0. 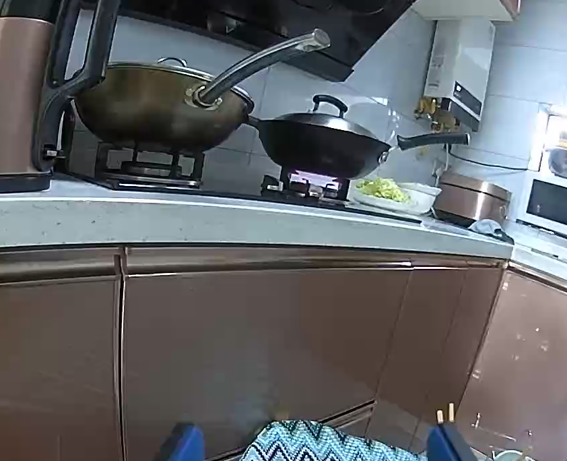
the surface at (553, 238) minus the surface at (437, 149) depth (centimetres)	-27.7
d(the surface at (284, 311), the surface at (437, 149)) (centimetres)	147.4
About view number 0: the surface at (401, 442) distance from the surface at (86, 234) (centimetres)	100.5
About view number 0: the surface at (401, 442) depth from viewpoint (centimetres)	100.3
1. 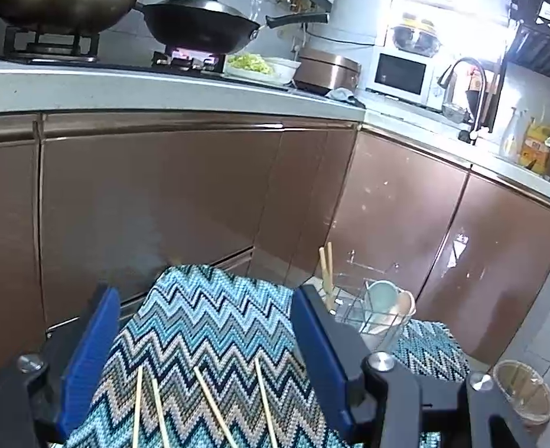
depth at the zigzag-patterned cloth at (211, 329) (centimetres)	53.5
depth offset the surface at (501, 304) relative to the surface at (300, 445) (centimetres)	77.8
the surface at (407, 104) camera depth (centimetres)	167.8
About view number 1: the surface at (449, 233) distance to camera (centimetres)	122.0
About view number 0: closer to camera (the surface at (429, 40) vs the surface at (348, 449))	surface at (348, 449)
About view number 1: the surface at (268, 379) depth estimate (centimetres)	47.4
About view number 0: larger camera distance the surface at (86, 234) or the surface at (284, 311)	surface at (284, 311)
